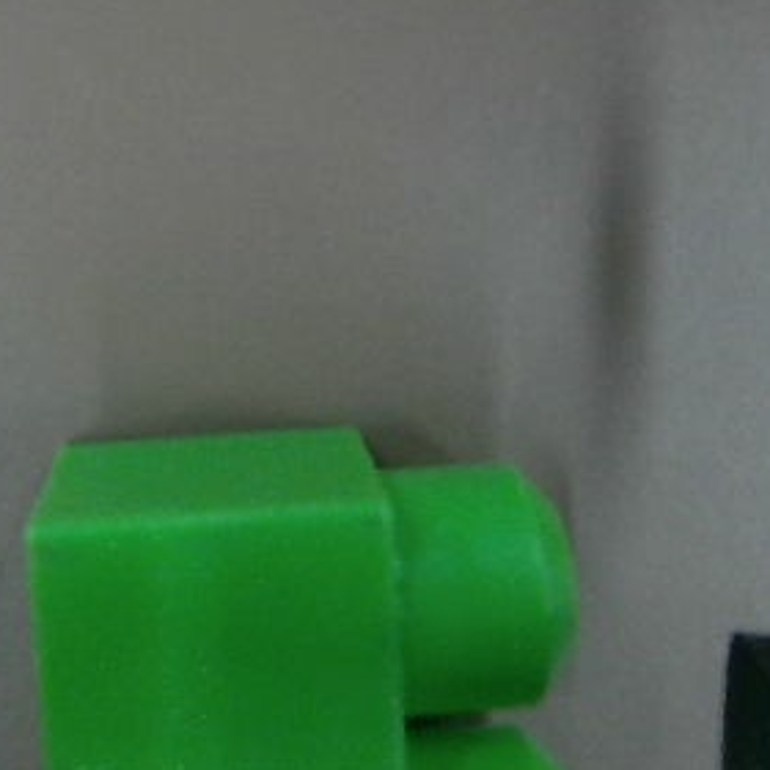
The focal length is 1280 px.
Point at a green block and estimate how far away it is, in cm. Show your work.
Pixel: (262, 600)
Opposite edges: (39, 648), (565, 648)
Span in the image = 565 - 39 = 526 px
Physical span ~ 5.6 cm
Depth = focal length * physical span / span in the image = 1280 * 5.6 / 526 = 13.6 cm
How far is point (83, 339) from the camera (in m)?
0.161
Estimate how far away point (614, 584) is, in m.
0.164
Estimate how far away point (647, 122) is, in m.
0.160
